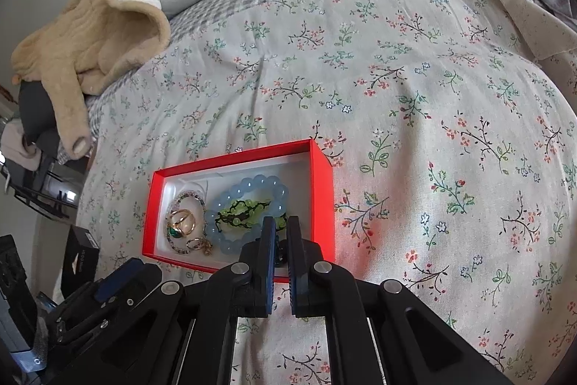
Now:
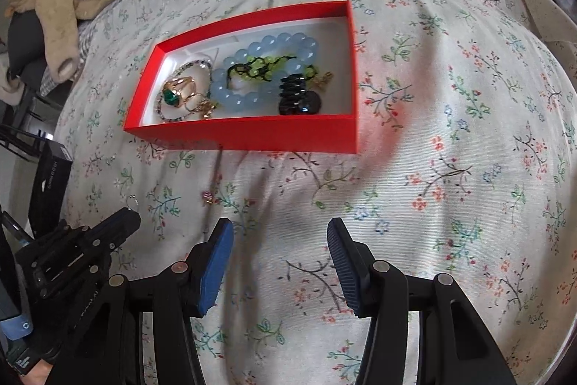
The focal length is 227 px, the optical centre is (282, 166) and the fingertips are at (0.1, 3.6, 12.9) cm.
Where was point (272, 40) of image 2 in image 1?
[249, 183]
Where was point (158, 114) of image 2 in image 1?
[168, 242]
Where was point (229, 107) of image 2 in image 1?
[223, 249]
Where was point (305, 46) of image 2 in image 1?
[277, 194]
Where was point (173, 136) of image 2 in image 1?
[184, 263]
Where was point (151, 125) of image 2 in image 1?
[165, 255]
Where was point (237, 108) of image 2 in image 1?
[228, 251]
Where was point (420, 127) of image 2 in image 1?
[393, 245]
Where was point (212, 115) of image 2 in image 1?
[211, 253]
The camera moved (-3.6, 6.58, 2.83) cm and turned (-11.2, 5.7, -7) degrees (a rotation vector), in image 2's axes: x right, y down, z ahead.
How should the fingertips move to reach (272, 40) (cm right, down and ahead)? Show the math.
Match in image 1: (249, 183)
Lens distortion: too large to triangulate
Depth by eye ≈ 14.6 cm
Right of the camera ≈ -0.7 cm
Down from the camera ≈ -9.1 cm
Offset = (right, down, depth) - fingertips = (-0.7, -9.1, 14.6) - (0.1, 3.6, 12.9) = (-0.8, -12.7, 1.7) cm
Between the fingers? no
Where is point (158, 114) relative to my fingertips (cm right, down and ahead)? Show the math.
Match in image 1: (168, 242)
Lens distortion: too large to triangulate
Depth by eye ≈ 17.1 cm
Right of the camera ≈ -10.7 cm
Down from the camera ≈ -4.4 cm
Offset = (right, down, depth) - fingertips = (-10.7, -4.4, 17.1) - (0.1, 3.6, 12.9) = (-10.8, -8.0, 4.2) cm
Between the fingers? no
